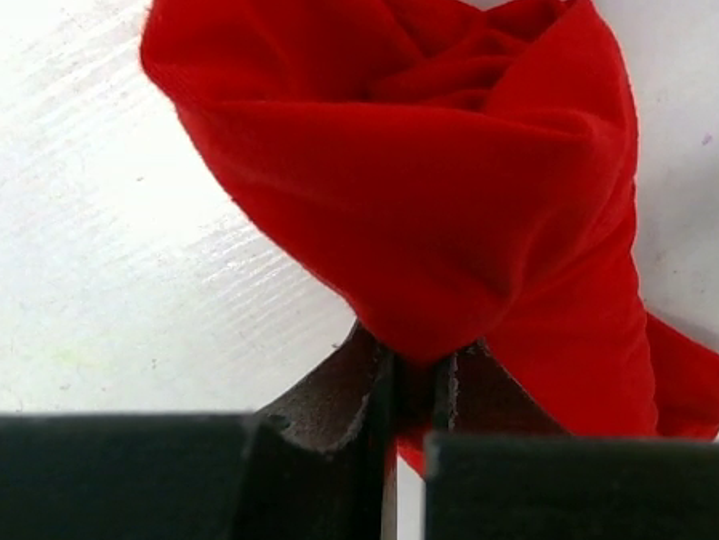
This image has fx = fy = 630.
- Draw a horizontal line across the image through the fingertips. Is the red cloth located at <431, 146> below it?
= nope
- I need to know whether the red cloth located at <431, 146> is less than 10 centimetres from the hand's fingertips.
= yep
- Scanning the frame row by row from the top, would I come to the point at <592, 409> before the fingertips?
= nope
